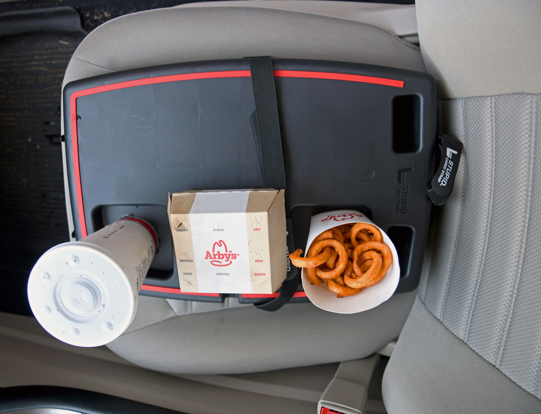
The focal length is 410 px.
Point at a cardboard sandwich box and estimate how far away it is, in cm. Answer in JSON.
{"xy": [229, 240], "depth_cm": 40.9}
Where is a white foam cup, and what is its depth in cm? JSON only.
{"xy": [92, 282], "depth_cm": 37.6}
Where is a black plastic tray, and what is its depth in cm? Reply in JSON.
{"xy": [217, 148], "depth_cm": 47.9}
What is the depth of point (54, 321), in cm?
38.6
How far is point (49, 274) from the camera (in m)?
0.374
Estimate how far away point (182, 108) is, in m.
0.475
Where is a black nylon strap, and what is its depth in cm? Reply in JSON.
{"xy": [271, 157], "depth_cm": 46.8}
